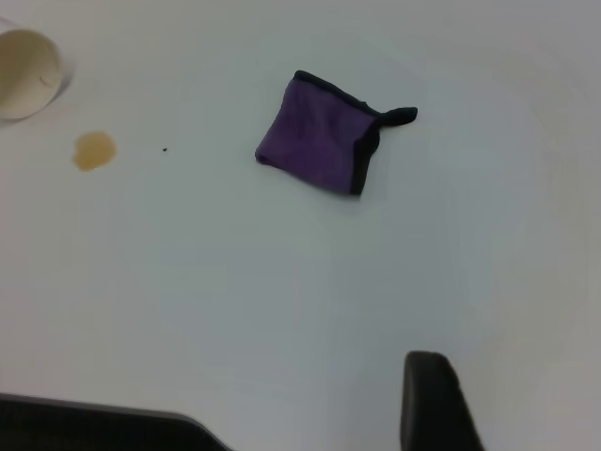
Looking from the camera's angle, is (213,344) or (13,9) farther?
(13,9)

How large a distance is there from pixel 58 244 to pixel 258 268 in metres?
0.17

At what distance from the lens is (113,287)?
52.2 centimetres

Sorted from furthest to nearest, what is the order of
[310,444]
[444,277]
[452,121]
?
[452,121] > [444,277] > [310,444]

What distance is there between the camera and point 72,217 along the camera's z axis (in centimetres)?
55.5

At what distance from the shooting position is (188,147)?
597 mm

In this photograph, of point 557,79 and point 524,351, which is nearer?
point 524,351

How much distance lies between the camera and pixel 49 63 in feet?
1.96

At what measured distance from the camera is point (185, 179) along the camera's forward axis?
22.78 inches

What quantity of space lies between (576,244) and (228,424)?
333 millimetres

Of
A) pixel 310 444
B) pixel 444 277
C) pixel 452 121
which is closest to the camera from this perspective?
pixel 310 444

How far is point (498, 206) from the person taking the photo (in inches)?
22.61

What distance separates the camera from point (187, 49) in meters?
0.66

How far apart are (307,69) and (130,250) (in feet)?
0.86

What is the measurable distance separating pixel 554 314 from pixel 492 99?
23.1 cm

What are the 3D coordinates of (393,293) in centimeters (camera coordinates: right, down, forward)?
(7.7, 5.7, 52.8)

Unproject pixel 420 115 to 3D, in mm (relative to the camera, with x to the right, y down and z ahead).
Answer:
(118, -109, 626)

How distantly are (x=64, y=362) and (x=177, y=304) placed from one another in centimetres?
9.6

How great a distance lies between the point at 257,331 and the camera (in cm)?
50.8

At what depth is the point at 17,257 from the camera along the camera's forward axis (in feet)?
1.75

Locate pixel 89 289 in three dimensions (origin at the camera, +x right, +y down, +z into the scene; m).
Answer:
(-0.175, 0.053, 0.521)

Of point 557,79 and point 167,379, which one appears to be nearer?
point 167,379

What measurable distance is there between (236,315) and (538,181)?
30.3 centimetres
